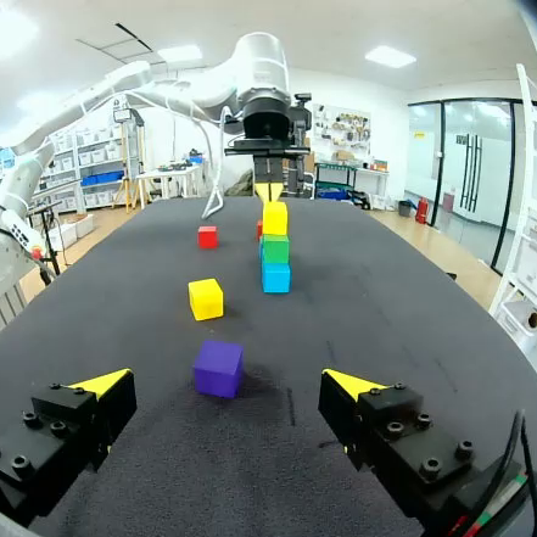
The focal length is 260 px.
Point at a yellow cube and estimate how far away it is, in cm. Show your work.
Location: (206, 295)
Opposite edges: (203, 281), (209, 318)
Size in the image = √((209 - 203)² + (318 - 281)²) = 37 px
True size ≈ 3.9 cm
Distance from the camera = focal length × true size / size in the image = 260 × 3.9 / 37 = 27.4 cm
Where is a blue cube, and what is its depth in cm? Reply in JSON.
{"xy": [275, 274], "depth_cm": 29.9}
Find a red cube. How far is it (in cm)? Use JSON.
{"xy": [208, 231], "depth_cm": 42.6}
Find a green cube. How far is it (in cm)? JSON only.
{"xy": [273, 244], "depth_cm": 30.1}
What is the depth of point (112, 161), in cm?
382.3
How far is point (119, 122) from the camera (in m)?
3.33
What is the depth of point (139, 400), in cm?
17.4
